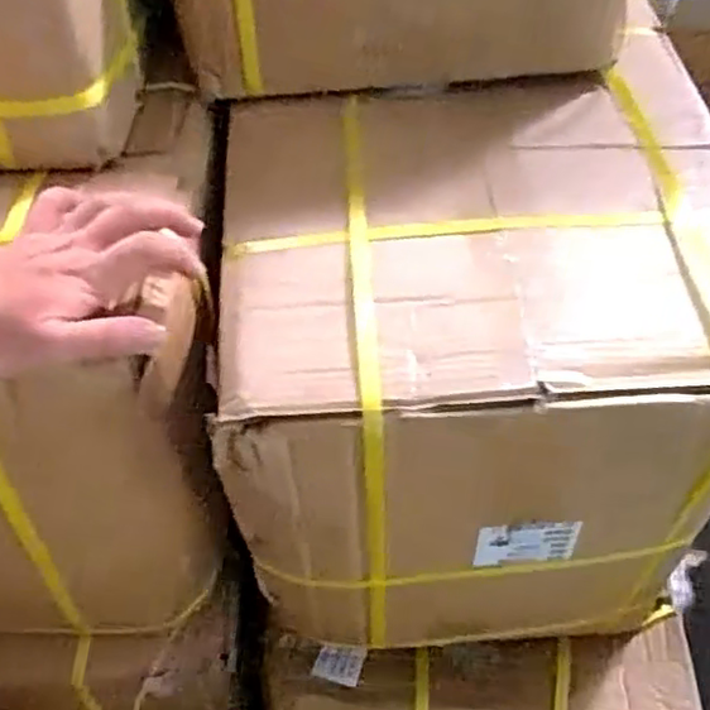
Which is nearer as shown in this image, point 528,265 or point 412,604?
point 528,265

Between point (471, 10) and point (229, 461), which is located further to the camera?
point (471, 10)

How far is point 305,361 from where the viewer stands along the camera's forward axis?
47.4 cm

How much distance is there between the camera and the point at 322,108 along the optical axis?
2.080ft

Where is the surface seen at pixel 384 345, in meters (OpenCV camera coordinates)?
(0.018, -0.005, 0.482)

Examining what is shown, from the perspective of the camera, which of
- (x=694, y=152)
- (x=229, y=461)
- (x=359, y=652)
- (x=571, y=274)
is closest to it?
(x=229, y=461)

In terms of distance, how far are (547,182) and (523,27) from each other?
0.13 meters

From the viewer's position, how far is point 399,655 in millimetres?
671

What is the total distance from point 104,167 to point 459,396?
11.56 inches

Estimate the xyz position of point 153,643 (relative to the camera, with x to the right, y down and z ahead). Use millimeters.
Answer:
(-167, 240, 655)

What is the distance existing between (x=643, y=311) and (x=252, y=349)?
25.2cm

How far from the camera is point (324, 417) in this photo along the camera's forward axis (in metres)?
0.45

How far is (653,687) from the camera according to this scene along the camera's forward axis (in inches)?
26.19

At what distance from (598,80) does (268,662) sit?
0.55m

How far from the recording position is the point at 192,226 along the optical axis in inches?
19.19

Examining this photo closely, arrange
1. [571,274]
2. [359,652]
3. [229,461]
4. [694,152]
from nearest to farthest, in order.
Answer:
[229,461] < [571,274] < [694,152] < [359,652]

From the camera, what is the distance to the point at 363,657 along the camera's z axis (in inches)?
26.46

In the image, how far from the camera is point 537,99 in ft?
2.09

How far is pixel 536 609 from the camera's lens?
0.63m

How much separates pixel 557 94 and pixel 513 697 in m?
0.49

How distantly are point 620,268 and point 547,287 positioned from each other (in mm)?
50

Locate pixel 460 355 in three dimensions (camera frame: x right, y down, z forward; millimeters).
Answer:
(62, 1, 474)

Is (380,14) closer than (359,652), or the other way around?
(380,14)
